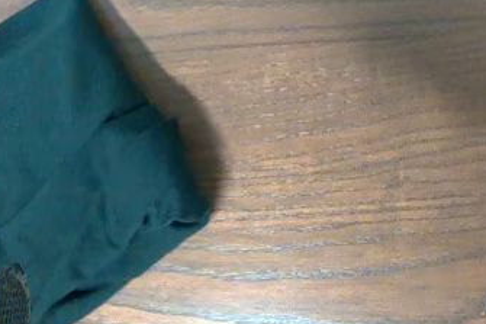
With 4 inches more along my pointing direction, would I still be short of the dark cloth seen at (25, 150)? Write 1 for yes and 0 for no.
1
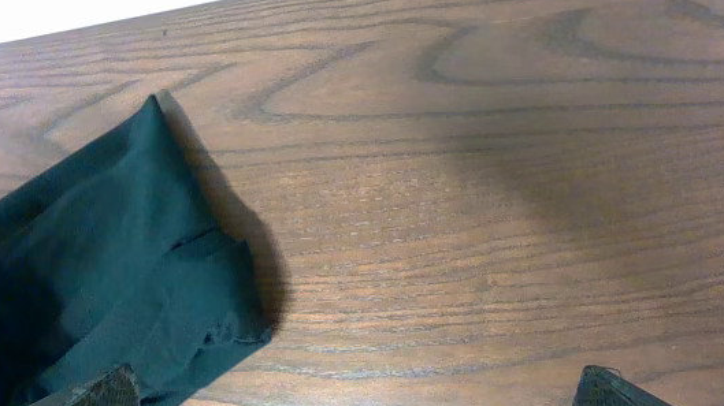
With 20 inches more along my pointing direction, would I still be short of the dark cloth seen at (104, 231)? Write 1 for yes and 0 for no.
0
